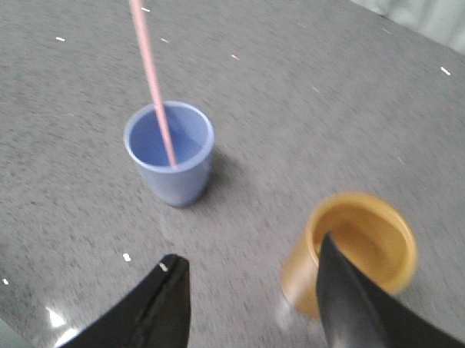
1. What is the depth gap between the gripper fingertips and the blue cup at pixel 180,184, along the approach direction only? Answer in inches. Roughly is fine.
9 inches
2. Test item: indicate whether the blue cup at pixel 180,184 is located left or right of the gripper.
Left
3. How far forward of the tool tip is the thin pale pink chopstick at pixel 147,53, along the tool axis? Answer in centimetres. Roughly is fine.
25 centimetres
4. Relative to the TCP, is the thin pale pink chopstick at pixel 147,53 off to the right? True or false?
False
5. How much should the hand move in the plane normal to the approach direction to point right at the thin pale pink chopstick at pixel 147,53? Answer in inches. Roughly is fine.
3 inches to the left and 2 inches up
